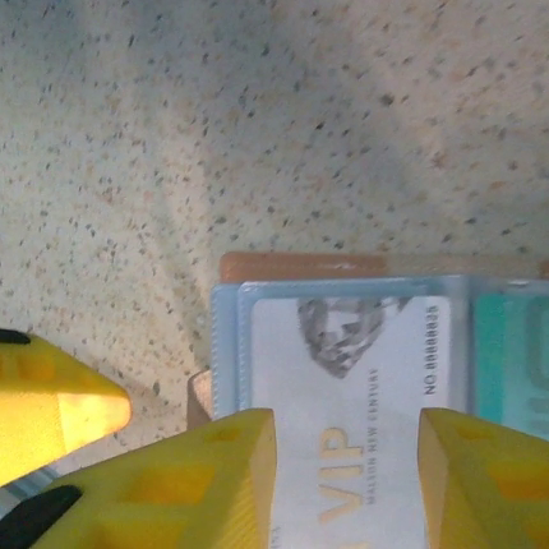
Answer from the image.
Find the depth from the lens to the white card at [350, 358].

0.132m.

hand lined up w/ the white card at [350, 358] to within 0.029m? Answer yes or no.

Yes.

